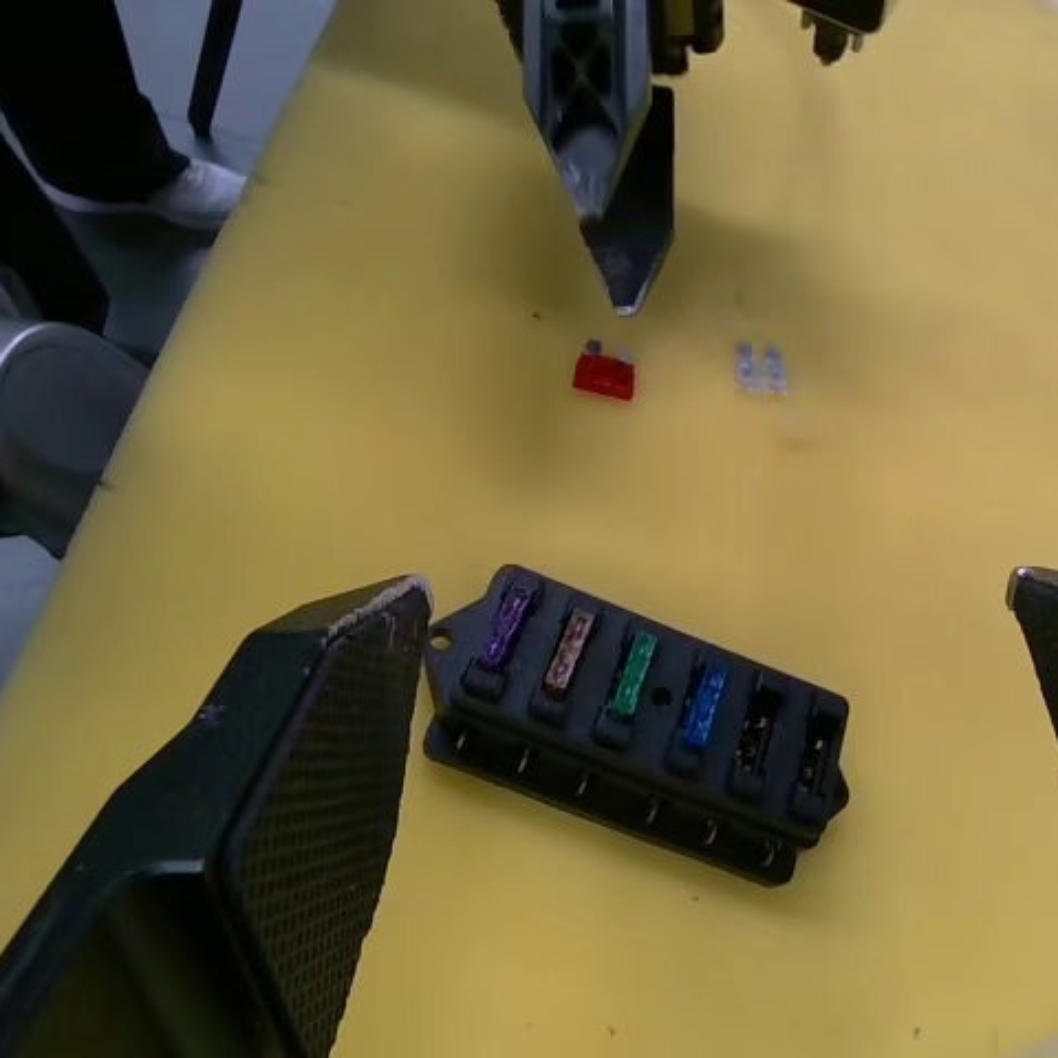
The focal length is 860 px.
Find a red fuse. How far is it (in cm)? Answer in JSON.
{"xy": [609, 375], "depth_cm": 25.4}
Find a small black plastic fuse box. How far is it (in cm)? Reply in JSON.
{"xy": [580, 704], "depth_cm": 19.2}
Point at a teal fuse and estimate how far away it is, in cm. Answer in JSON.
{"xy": [642, 644], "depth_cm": 19.9}
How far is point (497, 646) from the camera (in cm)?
18.9
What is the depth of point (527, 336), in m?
0.256
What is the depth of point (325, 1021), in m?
0.070
